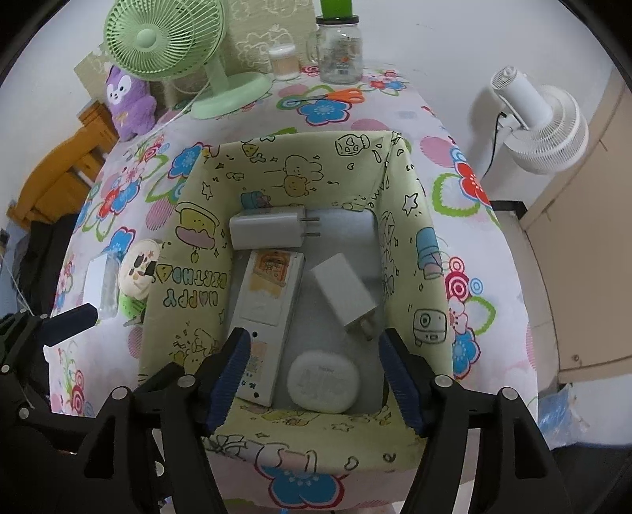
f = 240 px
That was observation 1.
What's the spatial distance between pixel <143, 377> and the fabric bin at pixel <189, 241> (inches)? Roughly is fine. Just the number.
4
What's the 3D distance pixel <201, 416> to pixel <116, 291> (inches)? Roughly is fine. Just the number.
11
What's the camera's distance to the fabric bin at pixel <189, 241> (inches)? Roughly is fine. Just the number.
6
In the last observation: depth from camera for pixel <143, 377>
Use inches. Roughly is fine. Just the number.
4
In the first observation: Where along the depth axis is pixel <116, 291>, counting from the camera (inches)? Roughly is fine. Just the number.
9
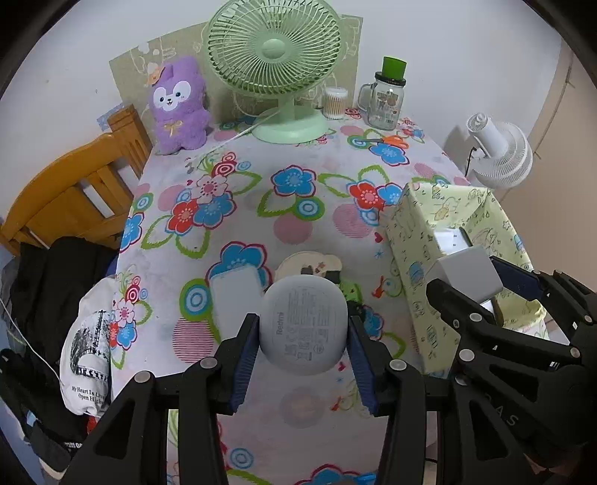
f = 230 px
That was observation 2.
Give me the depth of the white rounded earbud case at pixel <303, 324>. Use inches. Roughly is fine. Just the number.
4
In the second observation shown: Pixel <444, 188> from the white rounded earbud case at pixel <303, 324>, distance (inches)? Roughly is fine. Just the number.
10
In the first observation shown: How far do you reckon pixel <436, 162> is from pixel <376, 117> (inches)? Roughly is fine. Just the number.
5
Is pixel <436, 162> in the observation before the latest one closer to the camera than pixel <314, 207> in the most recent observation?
yes
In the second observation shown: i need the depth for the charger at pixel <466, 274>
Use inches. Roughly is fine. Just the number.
5
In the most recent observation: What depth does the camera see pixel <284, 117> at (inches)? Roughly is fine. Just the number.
17
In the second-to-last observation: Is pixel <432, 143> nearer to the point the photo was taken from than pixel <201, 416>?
no
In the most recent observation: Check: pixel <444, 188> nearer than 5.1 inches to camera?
no
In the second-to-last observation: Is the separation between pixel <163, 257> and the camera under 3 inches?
no
